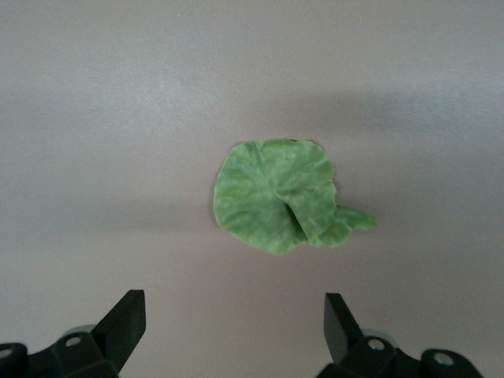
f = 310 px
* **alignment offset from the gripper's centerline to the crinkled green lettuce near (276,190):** Right by 3.0 cm / up by 5.3 cm.
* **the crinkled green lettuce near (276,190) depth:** 28.1 cm.
